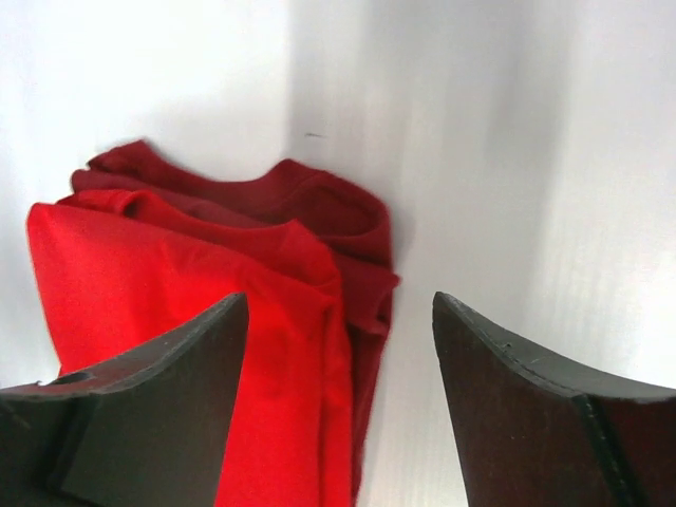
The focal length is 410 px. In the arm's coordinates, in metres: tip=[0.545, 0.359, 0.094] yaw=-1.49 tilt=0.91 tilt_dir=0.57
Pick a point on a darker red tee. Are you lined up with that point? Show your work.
Darker red tee: pixel (338, 212)
Spot straight below the gripper: (398, 280)
Gap right in the picture ≈ -0.032 m
Gap up in the picture ≈ 0.032 m
Picture right, in the arm's axes = (cos(yaw), sin(yaw)) = (cos(-1.49), sin(-1.49)) = (0.081, -0.997)
Picture up, in the arm's axes = (-sin(yaw), cos(yaw)) = (0.997, 0.081)
Move = gap right × picture right + gap up × picture up = -0.032 × (0.081, -0.997) + 0.032 × (0.997, 0.081) = (0.029, 0.034) m
Goal = tip + move = (0.545, 0.359) + (0.029, 0.034) = (0.574, 0.393) m
Length of the move = √(0.029² + 0.034²) = 0.045 m
Lined up (within 0.02 m)? 0.045 ≥ 0.02, so no
